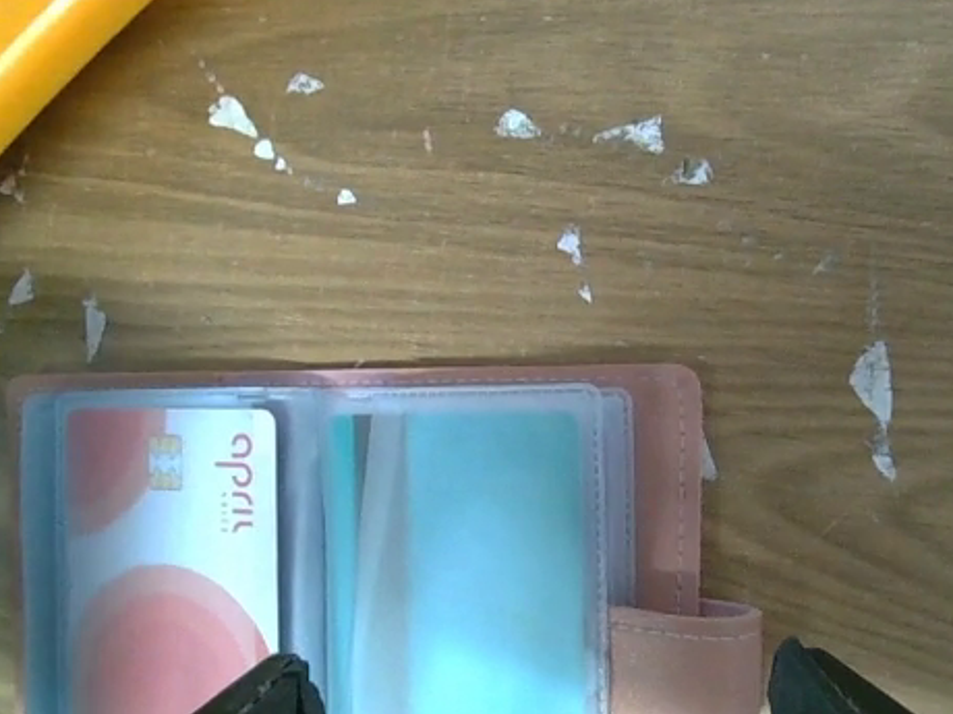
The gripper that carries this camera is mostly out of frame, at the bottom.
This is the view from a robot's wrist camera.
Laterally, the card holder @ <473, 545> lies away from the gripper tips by 0.013 m left.
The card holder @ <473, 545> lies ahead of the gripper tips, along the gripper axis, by 0.048 m.
